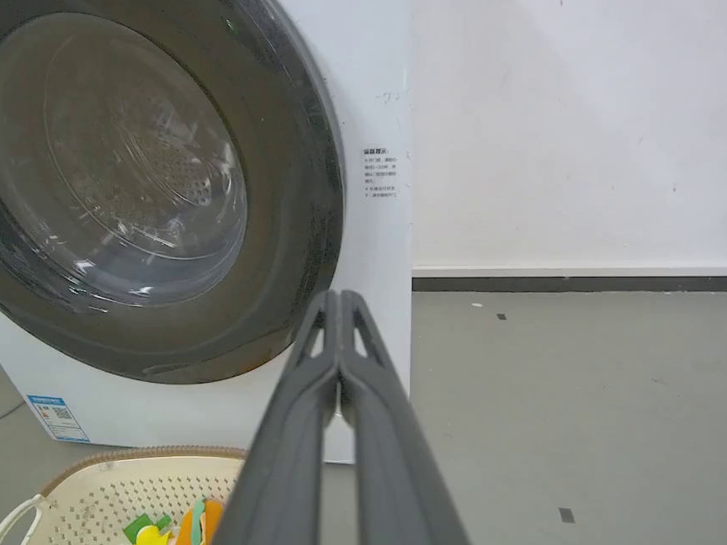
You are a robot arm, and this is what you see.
Give the depth of pixel (517, 462) relative to the camera. Answer in mm.
Answer: 644 mm.
The door located at (290, 259) or pixel (144, 440): which one is nearer the camera?
Answer: The door located at (290, 259).
For this image, determine the depth of pixel (326, 275). Answer in mm.
Answer: 391 mm.
From where the camera sits, does pixel (594, 68) lie nearer than pixel (603, 233)? Reply YES or NO.
Answer: YES.
